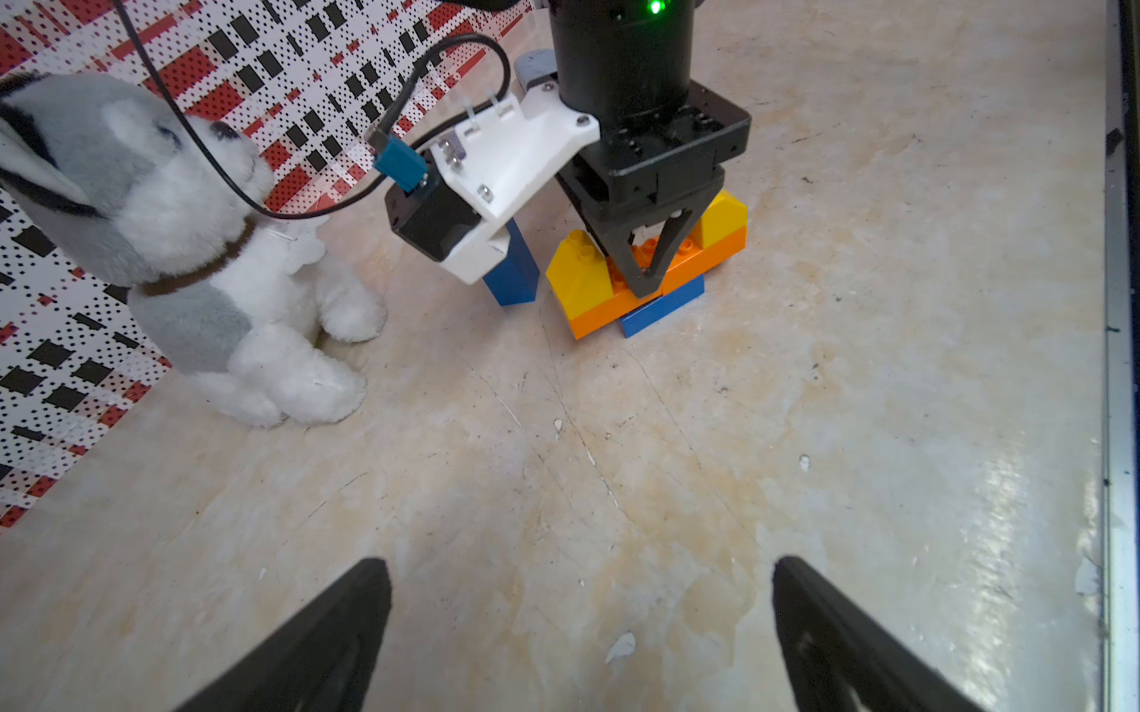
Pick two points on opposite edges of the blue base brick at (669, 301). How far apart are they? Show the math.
Physical span ≈ 6.4 cm
Edge pixels: (622, 329), (704, 281)
Span in pixels = √((704 − 622)² + (329 − 281)²) = 95 px
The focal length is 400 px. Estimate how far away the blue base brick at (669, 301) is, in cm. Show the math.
Distance = focal length × physical span ÷ span in pixels = 400 × 6.4 ÷ 95 = 26.9 cm
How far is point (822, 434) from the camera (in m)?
0.213
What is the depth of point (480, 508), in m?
0.248
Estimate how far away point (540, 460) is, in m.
0.253
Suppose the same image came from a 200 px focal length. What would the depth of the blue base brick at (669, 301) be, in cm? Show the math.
Distance = focal length × physical span ÷ span in pixels = 200 × 6.4 ÷ 95 = 13.5 cm
